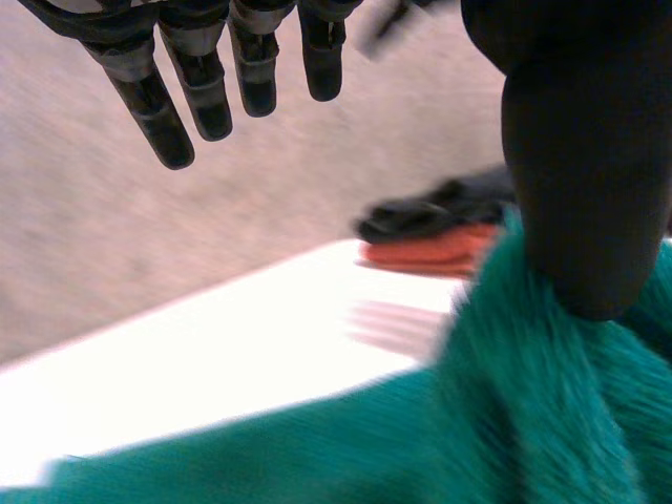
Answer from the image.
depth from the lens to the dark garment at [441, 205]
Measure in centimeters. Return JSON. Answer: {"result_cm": 48.3}
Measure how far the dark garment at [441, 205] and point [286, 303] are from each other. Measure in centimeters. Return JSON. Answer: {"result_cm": 23.4}
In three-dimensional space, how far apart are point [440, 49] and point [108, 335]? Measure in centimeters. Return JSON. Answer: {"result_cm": 111.3}
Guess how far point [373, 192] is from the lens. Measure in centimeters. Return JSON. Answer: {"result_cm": 99.6}
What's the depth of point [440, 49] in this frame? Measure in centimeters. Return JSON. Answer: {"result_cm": 117.6}
